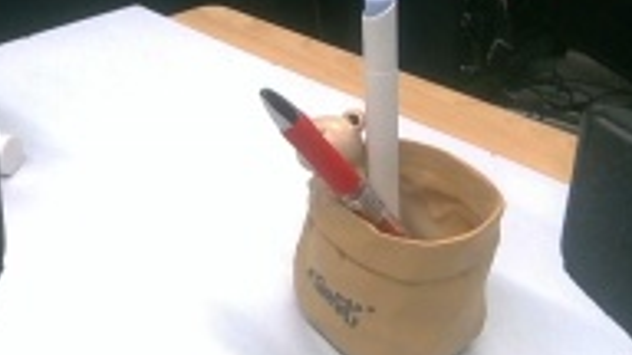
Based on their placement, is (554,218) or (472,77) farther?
(472,77)

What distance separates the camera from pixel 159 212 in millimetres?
409

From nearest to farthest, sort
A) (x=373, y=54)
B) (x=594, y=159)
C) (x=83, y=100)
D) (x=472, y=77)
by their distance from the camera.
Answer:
(x=594, y=159), (x=373, y=54), (x=83, y=100), (x=472, y=77)

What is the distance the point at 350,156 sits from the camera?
292 millimetres

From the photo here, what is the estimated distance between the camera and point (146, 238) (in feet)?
1.268

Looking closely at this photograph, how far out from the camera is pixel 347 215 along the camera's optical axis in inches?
11.32

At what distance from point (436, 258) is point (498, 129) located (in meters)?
0.294

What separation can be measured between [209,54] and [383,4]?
1.191 ft

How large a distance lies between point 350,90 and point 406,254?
12.78 inches

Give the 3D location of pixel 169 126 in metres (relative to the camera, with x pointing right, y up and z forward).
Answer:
(-0.103, 0.036, 0.494)

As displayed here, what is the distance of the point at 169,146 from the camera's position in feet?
1.544

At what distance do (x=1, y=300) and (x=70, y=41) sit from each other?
340 millimetres

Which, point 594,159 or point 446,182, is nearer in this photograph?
point 594,159

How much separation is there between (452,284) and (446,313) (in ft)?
0.052

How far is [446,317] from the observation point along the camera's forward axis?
303 mm

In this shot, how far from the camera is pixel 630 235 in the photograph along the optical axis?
0.300 ft

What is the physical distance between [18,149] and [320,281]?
8.99 inches

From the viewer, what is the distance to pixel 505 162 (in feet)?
1.564

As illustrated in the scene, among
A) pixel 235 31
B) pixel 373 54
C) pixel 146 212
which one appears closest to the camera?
pixel 373 54

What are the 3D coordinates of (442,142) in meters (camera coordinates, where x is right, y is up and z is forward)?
(0.082, 0.024, 0.493)

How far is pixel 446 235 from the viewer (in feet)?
1.118

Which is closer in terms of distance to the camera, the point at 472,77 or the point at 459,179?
the point at 459,179

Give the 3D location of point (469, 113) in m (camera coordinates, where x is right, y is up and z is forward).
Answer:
(0.115, 0.051, 0.570)
